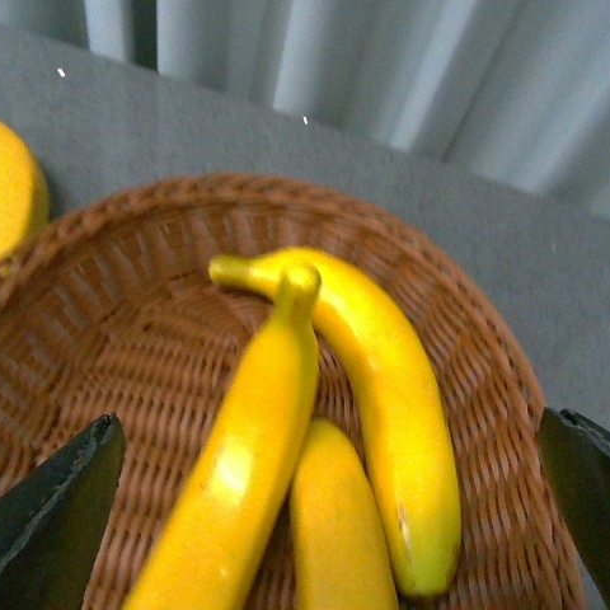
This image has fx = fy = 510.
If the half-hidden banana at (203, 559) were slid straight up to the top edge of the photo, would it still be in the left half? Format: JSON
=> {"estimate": "yes"}
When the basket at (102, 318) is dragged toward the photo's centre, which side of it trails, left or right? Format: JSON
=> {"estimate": "left"}
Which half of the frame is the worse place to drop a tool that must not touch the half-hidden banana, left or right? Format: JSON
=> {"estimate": "left"}
